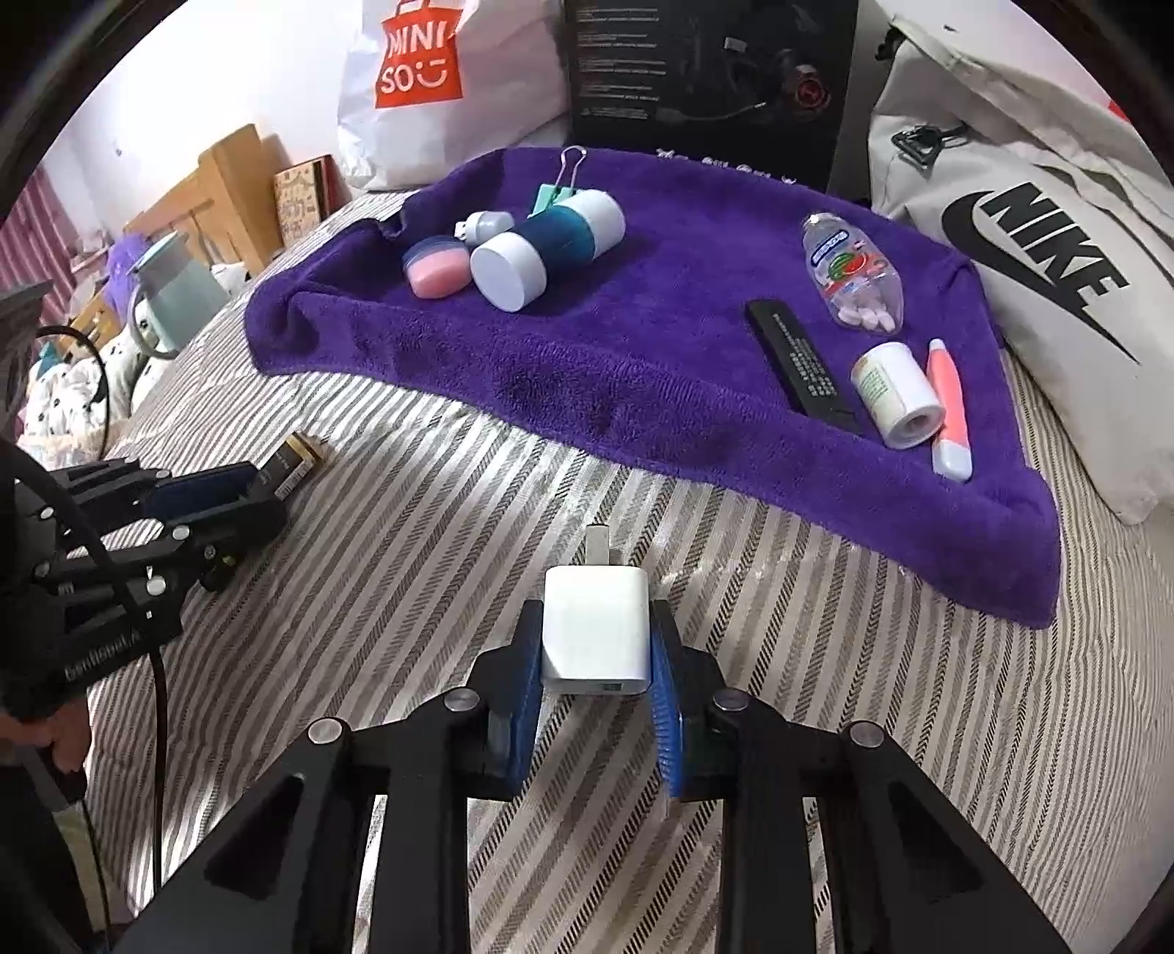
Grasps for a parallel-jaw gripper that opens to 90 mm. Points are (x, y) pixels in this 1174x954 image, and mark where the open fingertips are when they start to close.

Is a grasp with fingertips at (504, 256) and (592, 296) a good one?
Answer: Yes

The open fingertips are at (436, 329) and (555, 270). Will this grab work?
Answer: No

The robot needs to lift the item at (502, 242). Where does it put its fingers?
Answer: [[470, 282], [536, 313]]

